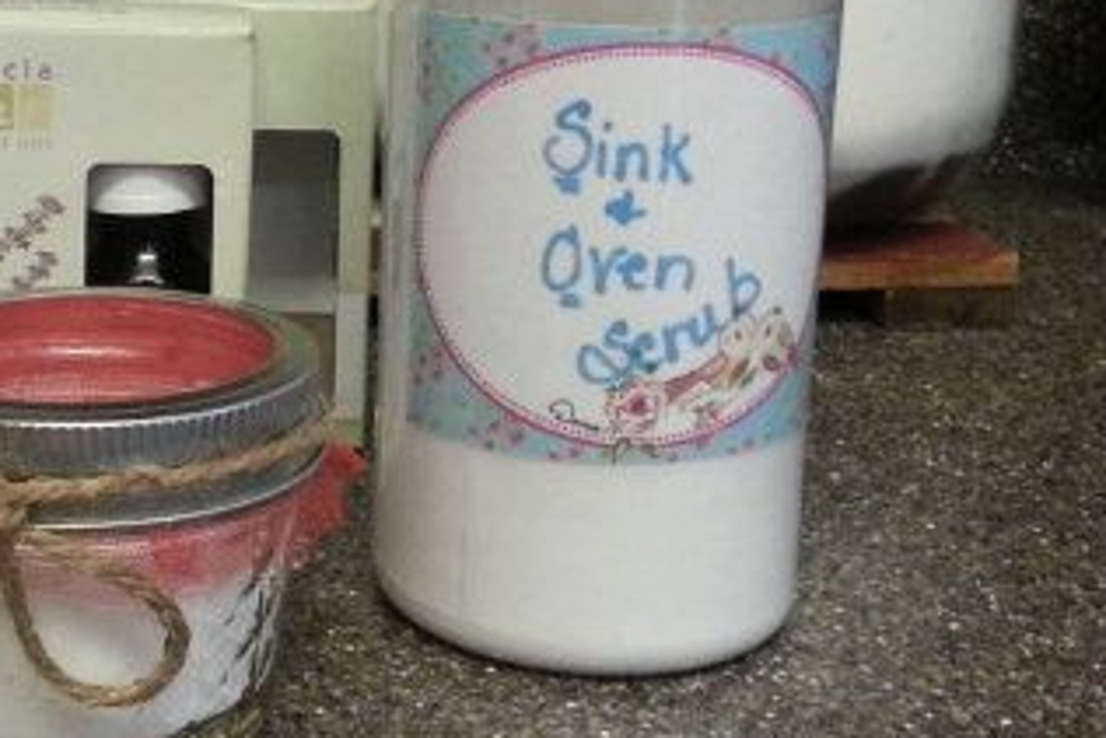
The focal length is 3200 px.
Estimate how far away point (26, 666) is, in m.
0.468
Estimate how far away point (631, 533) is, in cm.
49.2
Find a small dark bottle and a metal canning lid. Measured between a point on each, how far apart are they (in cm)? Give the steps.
Small dark bottle: pixel (148, 229), depth ≈ 57.7 cm
Metal canning lid: pixel (113, 396), depth ≈ 50.4 cm
Offset across the image ≈ 2.7 cm
Depth offset = 57.7 - 50.4 = 7.3 cm
Straight-line distance = √(offset across the image² + depth offset²) = √(2.7² + 7.3²) = 7.8 cm
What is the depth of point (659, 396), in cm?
48.8
